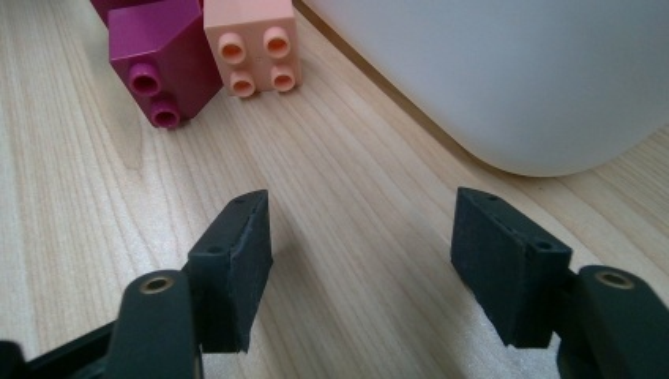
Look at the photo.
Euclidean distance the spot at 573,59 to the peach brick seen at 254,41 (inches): 3.8
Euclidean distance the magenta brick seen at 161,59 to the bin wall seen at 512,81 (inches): 4.2
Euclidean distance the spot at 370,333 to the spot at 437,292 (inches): 0.9
